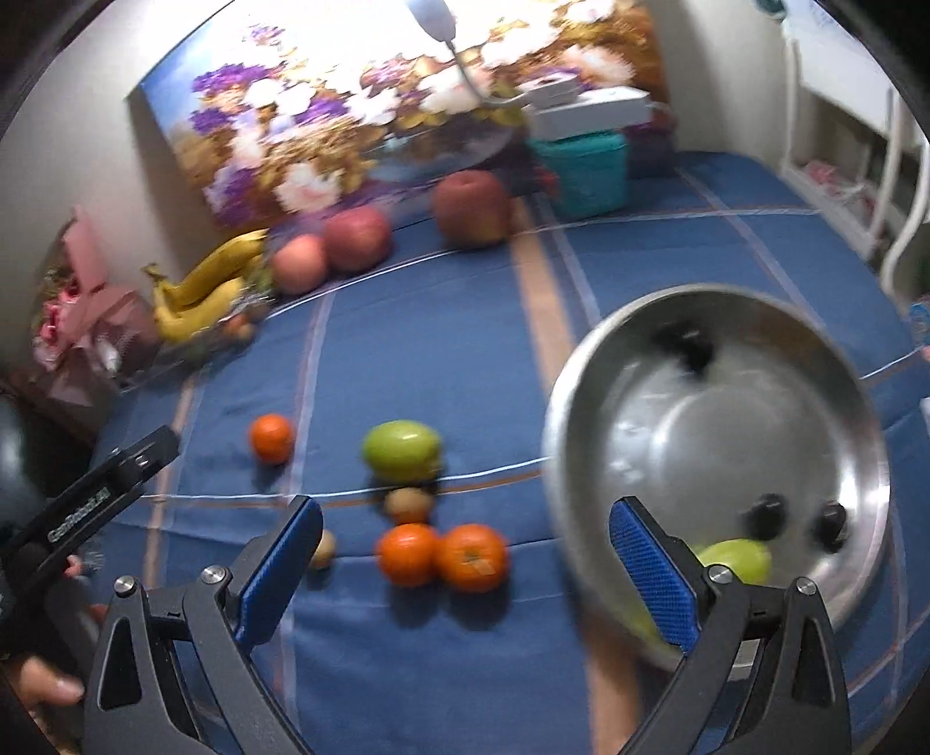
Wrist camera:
After a horizontal flip of this frame, like a selfie preview, where would the painting appear: right or left?
A. left
B. right
Answer:
B.
Is the strip of image to the left of the painting wider than the strip to its right?
A. yes
B. no
Answer:
B.
